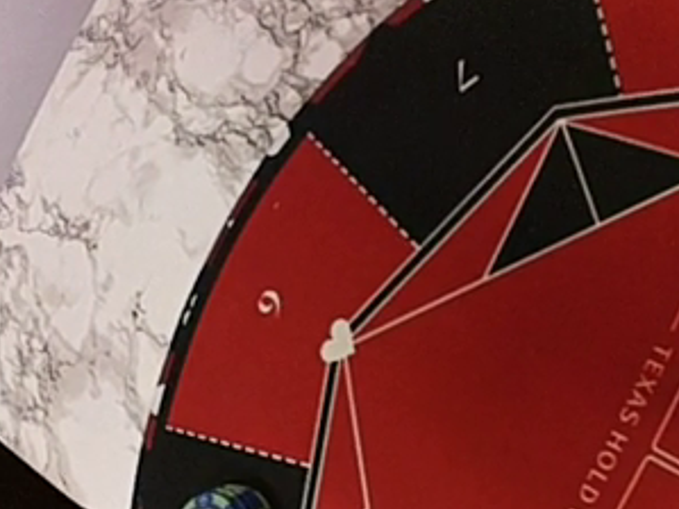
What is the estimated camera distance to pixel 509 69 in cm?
27.8

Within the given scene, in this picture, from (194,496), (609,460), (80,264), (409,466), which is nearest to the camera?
(609,460)

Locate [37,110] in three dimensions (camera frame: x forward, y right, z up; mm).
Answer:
(596, -241, 120)

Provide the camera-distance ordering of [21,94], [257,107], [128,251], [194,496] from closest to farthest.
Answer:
[194,496], [257,107], [128,251], [21,94]

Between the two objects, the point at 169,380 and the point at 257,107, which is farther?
the point at 257,107

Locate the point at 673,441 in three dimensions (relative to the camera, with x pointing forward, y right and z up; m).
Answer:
(0.195, 0.091, -0.049)

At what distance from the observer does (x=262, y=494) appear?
11.20 inches

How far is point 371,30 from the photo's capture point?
0.339 m

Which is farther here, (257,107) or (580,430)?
(257,107)

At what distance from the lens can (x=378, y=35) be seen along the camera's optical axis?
0.332m

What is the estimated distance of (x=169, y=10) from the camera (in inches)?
18.68

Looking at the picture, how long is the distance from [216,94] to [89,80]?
162 millimetres

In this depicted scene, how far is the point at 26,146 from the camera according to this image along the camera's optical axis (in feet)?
1.819

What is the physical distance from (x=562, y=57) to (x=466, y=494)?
15.2 centimetres

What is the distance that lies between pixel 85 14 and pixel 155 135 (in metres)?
0.228

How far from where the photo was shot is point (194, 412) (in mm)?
326

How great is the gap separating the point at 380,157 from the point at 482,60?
0.055 metres

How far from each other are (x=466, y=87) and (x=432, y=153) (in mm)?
29

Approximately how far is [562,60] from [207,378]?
191 mm

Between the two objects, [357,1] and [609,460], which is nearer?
[609,460]

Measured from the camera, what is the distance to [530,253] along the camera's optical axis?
0.808 feet

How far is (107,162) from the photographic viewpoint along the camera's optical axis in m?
0.455

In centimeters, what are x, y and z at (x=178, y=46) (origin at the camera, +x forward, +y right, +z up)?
(44.8, -9.4, 12.4)
